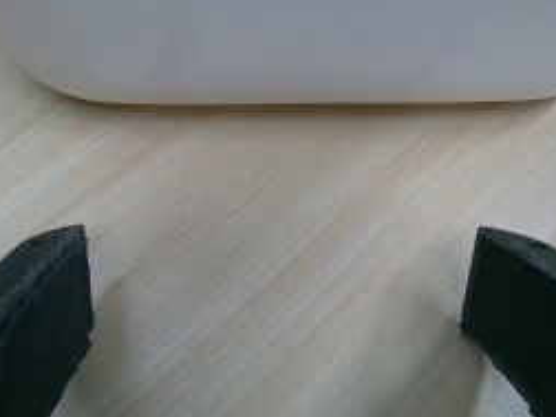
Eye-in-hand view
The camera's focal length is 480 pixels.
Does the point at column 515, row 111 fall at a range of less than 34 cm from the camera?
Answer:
yes
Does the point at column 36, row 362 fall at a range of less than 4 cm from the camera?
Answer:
no
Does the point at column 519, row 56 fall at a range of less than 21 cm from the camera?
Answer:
yes
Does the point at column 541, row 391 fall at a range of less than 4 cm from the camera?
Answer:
no
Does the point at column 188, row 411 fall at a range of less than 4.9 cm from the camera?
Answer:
no
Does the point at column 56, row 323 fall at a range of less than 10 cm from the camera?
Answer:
yes
